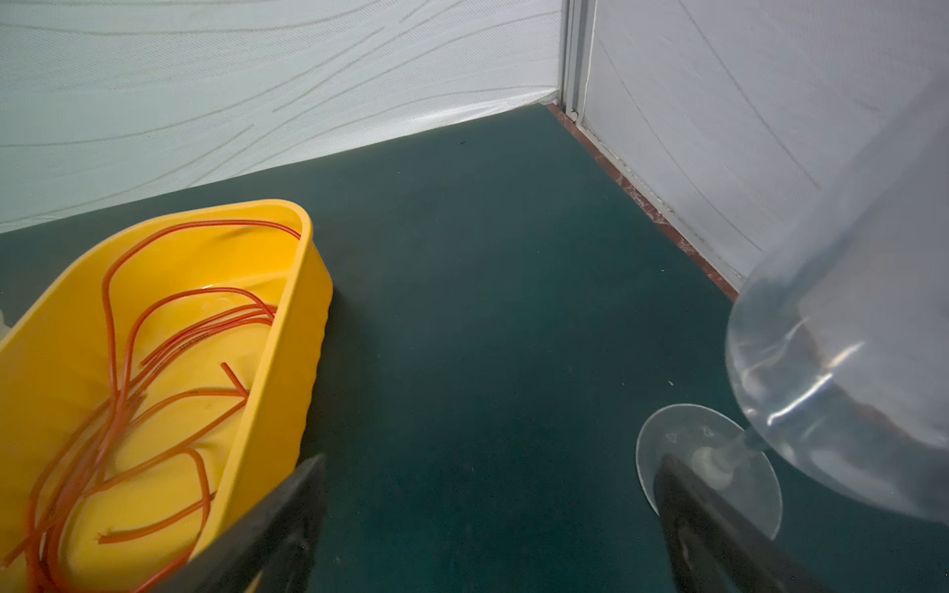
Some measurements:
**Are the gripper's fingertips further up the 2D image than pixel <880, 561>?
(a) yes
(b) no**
(a) yes

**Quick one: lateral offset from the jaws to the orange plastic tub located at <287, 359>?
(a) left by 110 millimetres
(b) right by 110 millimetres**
(a) left by 110 millimetres

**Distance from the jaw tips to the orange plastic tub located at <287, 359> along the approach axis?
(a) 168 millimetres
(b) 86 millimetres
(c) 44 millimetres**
(b) 86 millimetres

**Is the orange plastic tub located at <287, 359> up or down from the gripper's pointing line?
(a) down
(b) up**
(a) down

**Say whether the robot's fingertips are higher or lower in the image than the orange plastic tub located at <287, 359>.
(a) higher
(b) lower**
(b) lower

